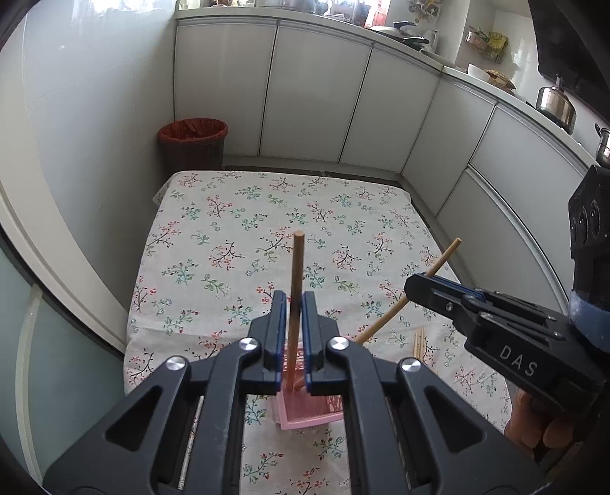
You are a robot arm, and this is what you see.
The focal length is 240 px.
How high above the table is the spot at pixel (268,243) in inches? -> Around 0.0 in.
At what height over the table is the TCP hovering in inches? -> Around 6.9 in.
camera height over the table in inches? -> Around 11.6 in.
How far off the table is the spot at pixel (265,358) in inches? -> Around 8.3 in.
